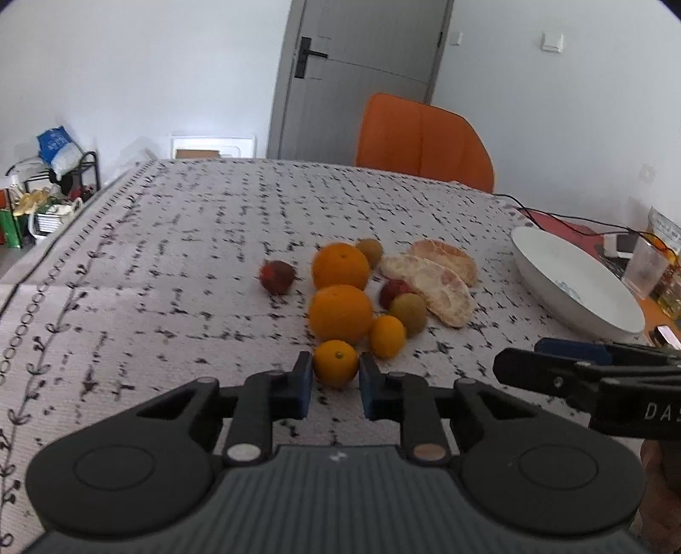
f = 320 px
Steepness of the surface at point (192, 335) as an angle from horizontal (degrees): 0
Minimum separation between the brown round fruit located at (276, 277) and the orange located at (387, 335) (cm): 6.4
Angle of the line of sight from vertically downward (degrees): 56
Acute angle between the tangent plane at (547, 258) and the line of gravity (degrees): 60
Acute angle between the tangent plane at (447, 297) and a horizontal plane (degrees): 16
